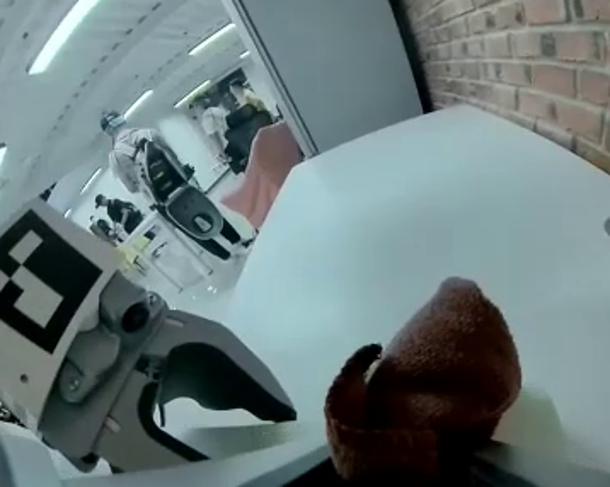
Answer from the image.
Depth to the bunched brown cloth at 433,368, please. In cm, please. The bunched brown cloth at 433,368 sits about 6.5 centimetres away.
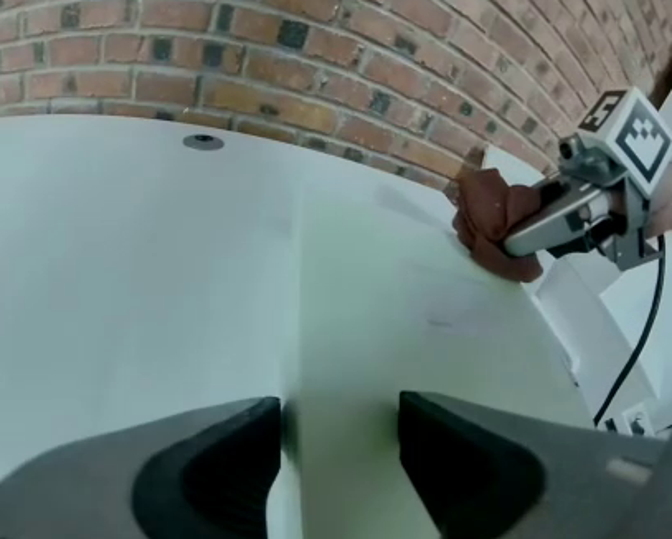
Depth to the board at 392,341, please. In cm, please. The board at 392,341 sits about 11.6 centimetres away.
